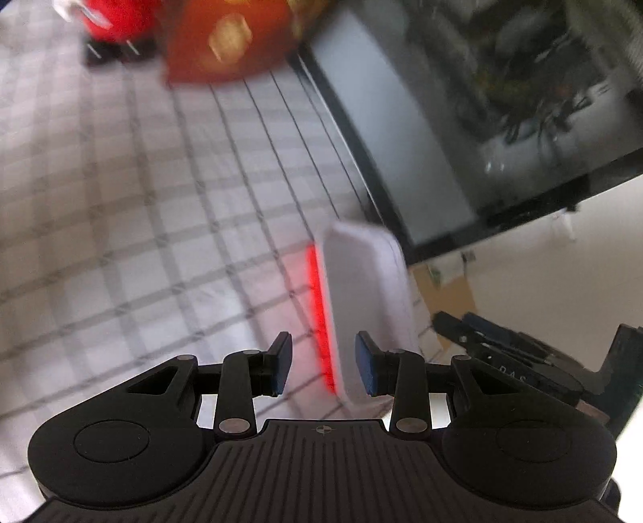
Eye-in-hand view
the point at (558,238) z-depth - 38.2cm
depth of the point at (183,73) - 21.2cm
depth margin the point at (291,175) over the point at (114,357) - 13.4cm
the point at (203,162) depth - 23.8cm
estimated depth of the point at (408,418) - 6.4cm
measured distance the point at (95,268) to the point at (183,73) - 18.5cm
